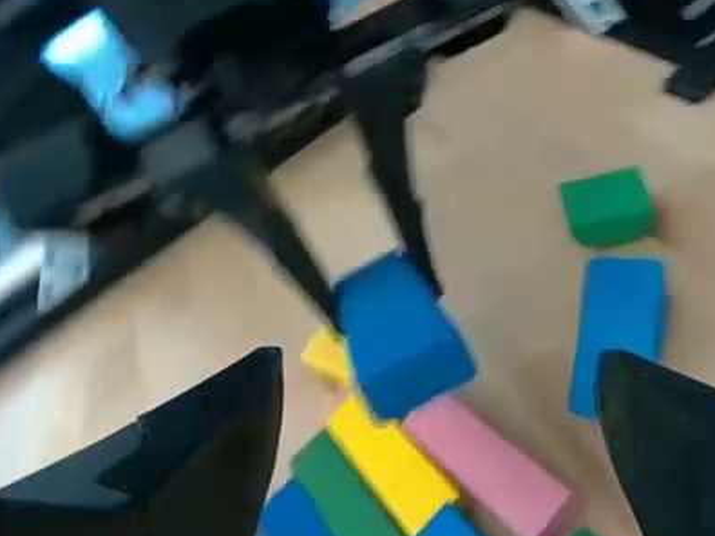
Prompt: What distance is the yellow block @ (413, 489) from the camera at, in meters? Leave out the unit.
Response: 0.226

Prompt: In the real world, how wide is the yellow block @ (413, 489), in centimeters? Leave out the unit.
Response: 2.3

